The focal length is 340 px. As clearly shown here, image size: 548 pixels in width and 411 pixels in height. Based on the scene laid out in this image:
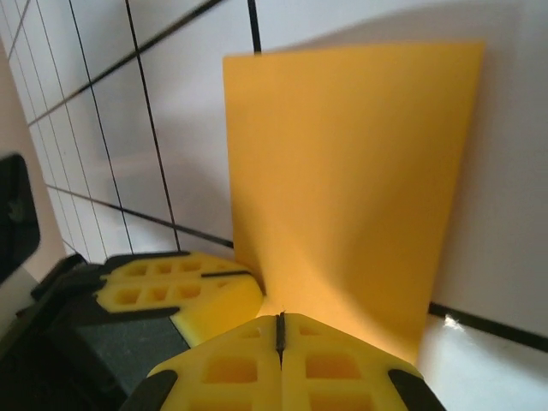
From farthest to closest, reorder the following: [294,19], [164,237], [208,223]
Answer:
[164,237], [208,223], [294,19]

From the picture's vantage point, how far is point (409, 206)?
0.088 m

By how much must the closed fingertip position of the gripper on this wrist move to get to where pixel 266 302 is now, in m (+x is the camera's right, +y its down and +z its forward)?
(-0.005, 0.008, 0.059)

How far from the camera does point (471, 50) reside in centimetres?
6.9

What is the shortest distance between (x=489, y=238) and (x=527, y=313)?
18 millimetres

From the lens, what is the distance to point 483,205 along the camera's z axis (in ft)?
0.246

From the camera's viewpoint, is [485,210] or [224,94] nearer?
[485,210]

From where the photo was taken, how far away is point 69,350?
4.77 inches

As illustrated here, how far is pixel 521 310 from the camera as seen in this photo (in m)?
0.075

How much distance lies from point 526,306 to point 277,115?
87 millimetres

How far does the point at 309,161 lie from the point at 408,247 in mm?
40

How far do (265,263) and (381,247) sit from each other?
0.059 m

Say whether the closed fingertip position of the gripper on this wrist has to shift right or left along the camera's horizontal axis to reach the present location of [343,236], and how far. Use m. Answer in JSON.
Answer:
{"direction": "right", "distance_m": 0.020}

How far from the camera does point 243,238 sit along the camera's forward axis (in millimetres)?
152

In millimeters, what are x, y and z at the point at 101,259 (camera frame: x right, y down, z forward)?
(-203, 59, 396)

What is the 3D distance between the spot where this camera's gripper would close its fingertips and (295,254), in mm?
39

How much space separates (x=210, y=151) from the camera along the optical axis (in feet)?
0.506

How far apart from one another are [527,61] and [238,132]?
0.310ft

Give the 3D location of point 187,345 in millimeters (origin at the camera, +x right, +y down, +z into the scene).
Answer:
(-31, 50, 124)

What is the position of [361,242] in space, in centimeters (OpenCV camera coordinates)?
(2.7, 1.0, 10.3)

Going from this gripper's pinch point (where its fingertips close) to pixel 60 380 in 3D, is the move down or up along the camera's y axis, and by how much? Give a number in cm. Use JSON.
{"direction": "down", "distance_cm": 2.9}

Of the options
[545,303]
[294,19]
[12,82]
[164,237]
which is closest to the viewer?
[545,303]

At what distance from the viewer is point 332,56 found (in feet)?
0.306

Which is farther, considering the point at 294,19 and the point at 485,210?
the point at 294,19

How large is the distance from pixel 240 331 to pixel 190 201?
4.51 inches

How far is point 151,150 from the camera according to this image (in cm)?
20.3

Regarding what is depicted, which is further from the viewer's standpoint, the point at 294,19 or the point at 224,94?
the point at 224,94
